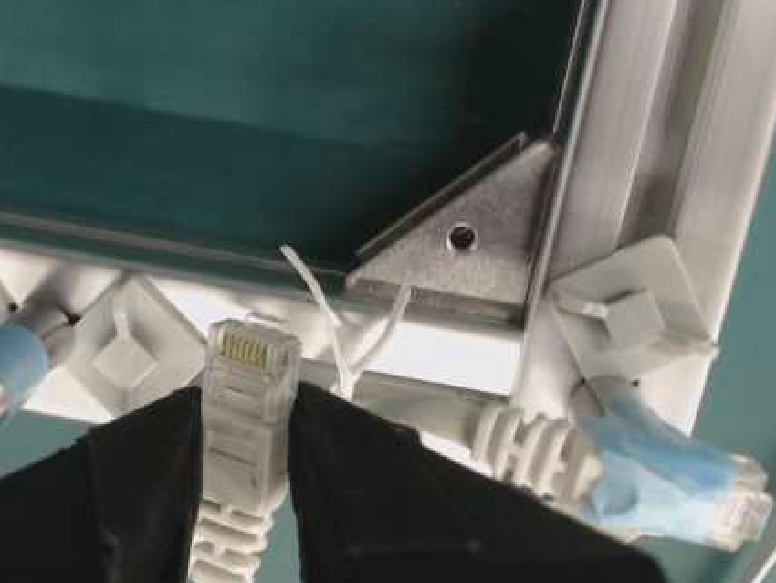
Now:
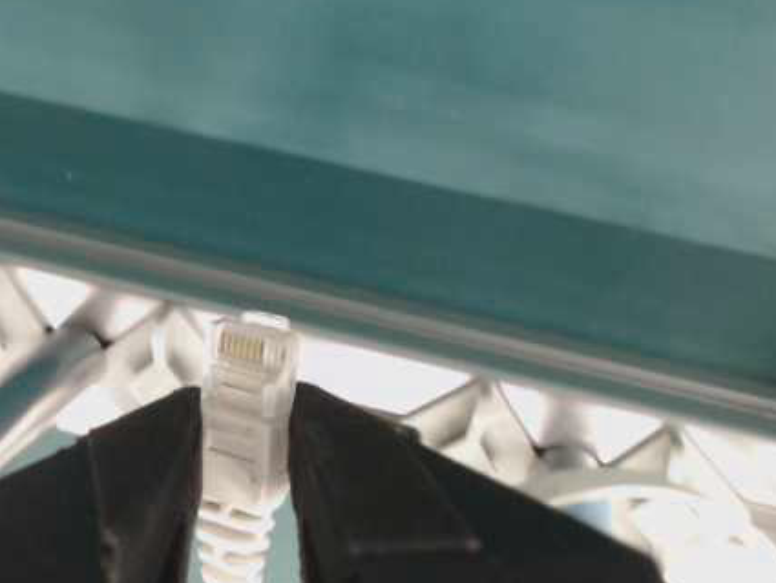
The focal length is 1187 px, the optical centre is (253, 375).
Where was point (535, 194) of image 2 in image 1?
[36, 81]
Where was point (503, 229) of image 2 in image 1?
[12, 117]
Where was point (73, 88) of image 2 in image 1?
out of view
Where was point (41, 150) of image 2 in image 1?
out of view
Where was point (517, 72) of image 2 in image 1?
out of view
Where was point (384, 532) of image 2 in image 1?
on the gripper
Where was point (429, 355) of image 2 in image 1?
out of view
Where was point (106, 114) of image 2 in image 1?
out of view
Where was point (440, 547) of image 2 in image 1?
on the gripper
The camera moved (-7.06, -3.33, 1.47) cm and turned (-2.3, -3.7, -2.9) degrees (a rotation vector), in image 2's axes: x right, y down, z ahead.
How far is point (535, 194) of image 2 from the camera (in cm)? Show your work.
Match in image 1: (36, 81)
Lens distortion: small
Without the rotation = (36, 81) rotated by (2.3, 3.7, 2.9) degrees = (129, 24)
Shift in x = 129 - 535 = -406 px
Pixels from centre = 129 - 253 = -124 px
Depth = (focal length · move right - pixels from centre · move ahead) / shift = (1187 · (-7.06) - (-124) · 1.47) / (-406) = (-8380.22 - (-182.28)) / (-406) = -8197.94 / (-406) = 20.2 cm
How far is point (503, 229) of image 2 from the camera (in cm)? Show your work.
Match in image 1: (12, 117)
Lens distortion: small
Without the rotation = (12, 117) rotated by (2.3, 3.7, 2.9) degrees = (103, 60)
Shift in x = 103 - 503 = -400 px
Pixels from centre = 103 - 253 = -150 px
Depth = (focal length · move right - pixels from centre · move ahead) / shift = (1187 · (-7.06) - (-150) · 1.47) / (-400) = (-8380.22 - (-220.5)) / (-400) = -8159.72 / (-400) = 20.4 cm
